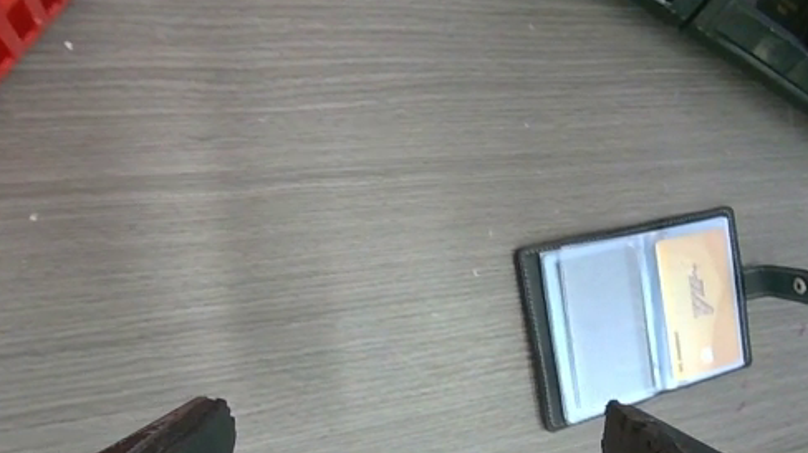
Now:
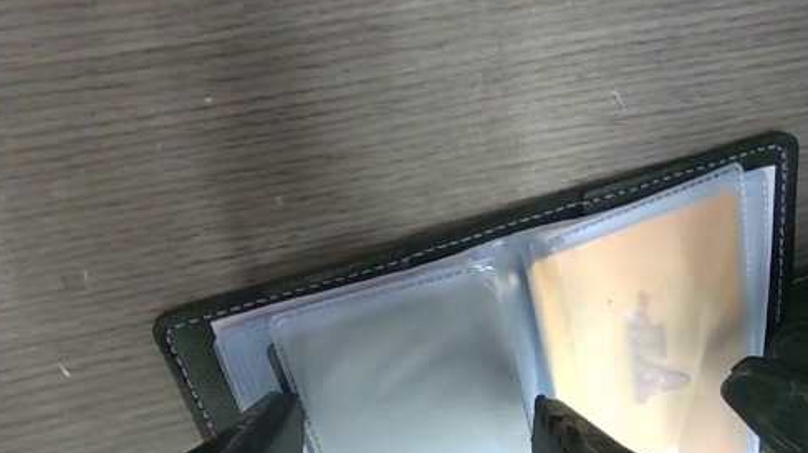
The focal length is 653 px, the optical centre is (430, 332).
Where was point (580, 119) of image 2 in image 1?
[658, 193]
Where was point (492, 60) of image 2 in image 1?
[629, 169]
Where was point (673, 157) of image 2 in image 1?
[690, 211]
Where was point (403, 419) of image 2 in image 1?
[606, 307]
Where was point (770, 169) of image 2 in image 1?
[726, 218]
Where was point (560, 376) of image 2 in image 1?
[663, 295]
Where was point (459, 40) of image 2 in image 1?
[619, 161]
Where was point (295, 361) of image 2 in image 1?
[568, 274]
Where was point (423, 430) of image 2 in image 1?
[612, 314]
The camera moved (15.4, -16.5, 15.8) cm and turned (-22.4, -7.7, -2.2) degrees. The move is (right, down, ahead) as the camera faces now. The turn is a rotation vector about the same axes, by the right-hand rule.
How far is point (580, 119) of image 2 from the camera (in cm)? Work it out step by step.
In image 1: (658, 193)
Lens distortion: small
With the camera's turn undone = (658, 193) rotated by (22.4, 7.7, 2.2) degrees = (831, -123)
Shift in x = 831 - 580 = 251 px
Pixels from centre = 831 - 430 = 401 px
Depth = (focal length × move right - pixels from centre × move ahead) / shift = (653 × 15.4 - 401 × 15.8) / 251 = (10056.2 - 6335.8) / 251 = 3720.4 / 251 = 14.8 cm
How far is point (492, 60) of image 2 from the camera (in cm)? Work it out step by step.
In image 1: (629, 169)
Lens distortion: small
With the camera's turn undone = (629, 169) rotated by (22.4, 7.7, 2.2) degrees = (799, -159)
Shift in x = 799 - 492 = 307 px
Pixels from centre = 799 - 430 = 369 px
Depth = (focal length × move right - pixels from centre × move ahead) / shift = (653 × 15.4 - 369 × 15.8) / 307 = (10056.2 - 5830.2) / 307 = 4226 / 307 = 13.8 cm
